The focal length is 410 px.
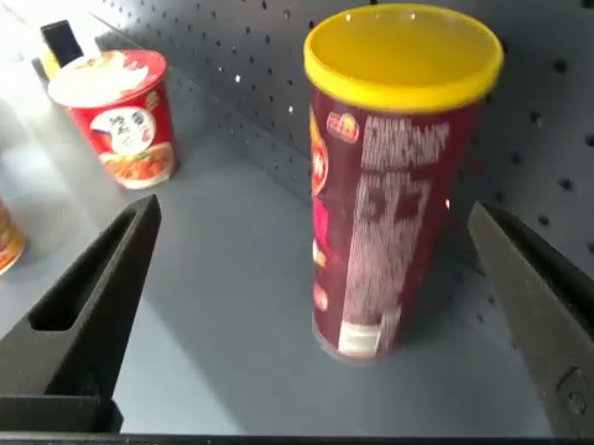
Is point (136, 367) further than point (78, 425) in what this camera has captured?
Yes

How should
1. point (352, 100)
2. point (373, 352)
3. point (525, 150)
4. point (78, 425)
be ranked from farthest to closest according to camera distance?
point (373, 352)
point (525, 150)
point (352, 100)
point (78, 425)

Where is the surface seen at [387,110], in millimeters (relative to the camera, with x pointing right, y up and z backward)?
(32, 39, -144)

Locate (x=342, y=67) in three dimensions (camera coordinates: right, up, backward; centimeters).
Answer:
(1.6, 5.7, -14.9)

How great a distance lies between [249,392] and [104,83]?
285 millimetres

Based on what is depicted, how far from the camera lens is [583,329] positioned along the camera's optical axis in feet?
0.251

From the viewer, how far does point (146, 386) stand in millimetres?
304

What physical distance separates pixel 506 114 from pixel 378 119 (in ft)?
0.381

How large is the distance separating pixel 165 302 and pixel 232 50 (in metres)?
0.242

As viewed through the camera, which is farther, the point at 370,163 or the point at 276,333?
the point at 276,333

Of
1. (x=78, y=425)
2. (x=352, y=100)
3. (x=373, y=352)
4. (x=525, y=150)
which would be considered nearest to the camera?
(x=78, y=425)

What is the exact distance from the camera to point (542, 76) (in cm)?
20.1

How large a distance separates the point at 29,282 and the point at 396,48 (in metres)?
0.376

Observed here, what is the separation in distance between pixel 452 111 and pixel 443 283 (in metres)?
0.211

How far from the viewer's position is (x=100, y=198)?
432 millimetres

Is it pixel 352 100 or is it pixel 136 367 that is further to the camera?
pixel 136 367

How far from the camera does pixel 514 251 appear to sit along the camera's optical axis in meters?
0.098

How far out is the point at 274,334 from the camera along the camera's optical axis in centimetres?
33.0

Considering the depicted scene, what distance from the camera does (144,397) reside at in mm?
299

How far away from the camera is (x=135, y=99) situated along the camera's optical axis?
34.6 centimetres

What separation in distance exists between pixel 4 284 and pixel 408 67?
0.396 m

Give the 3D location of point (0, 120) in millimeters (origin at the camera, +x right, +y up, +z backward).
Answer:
(-395, 136, -533)

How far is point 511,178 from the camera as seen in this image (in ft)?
0.797
